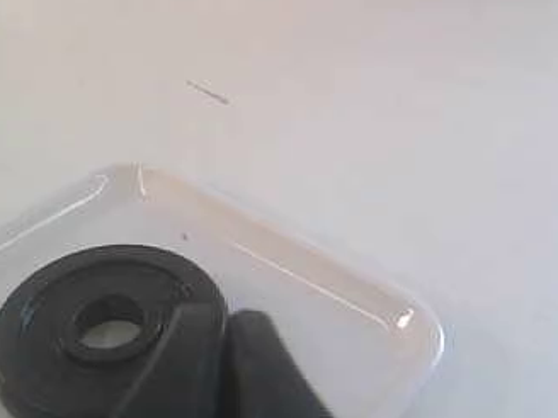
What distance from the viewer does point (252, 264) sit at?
402 millimetres

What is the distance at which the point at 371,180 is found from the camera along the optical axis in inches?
17.94

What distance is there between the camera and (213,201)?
43.1 centimetres

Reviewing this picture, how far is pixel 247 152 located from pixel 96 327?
161 millimetres

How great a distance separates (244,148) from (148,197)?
7.1 cm

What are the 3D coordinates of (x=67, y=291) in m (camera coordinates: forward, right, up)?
(0.356, -0.090, -0.035)

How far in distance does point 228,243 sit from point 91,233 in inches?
2.78

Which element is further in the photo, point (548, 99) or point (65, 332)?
point (548, 99)

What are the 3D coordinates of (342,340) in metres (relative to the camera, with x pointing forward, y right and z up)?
(0.364, 0.027, -0.055)

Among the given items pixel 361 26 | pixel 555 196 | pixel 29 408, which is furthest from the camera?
pixel 361 26

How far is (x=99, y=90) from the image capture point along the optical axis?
0.543m

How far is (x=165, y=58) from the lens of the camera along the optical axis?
1.885 ft

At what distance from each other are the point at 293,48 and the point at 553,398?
0.318 metres

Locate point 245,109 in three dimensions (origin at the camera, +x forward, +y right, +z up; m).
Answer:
(0.518, -0.021, 0.062)

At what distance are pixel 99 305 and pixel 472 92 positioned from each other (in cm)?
28.4

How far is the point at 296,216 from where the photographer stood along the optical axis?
1.418ft

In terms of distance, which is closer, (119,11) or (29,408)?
(29,408)

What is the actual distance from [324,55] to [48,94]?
7.40 inches

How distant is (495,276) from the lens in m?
0.396

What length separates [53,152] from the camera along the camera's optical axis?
0.486 m

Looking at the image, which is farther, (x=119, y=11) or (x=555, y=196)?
(x=119, y=11)

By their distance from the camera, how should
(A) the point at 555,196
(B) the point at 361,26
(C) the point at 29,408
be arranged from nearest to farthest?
(C) the point at 29,408 < (A) the point at 555,196 < (B) the point at 361,26

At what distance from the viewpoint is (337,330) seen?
14.49 inches
